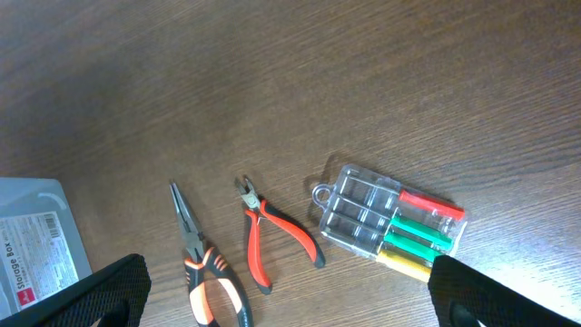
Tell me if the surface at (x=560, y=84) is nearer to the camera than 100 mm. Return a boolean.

false

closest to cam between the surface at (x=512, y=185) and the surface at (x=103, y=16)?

surface at (x=512, y=185)

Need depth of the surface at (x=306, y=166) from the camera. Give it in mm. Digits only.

284

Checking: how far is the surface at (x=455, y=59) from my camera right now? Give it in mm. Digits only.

260

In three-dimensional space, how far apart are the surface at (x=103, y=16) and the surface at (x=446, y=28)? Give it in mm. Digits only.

360

